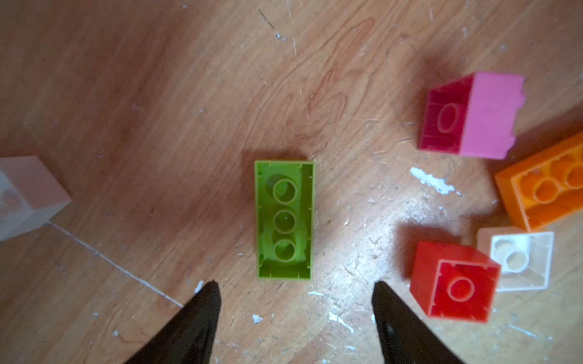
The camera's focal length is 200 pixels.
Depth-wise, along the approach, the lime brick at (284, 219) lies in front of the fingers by 2.9cm.
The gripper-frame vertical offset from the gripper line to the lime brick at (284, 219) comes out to 1.7cm up.
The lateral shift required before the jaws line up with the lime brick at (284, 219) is 0.5cm to the left.
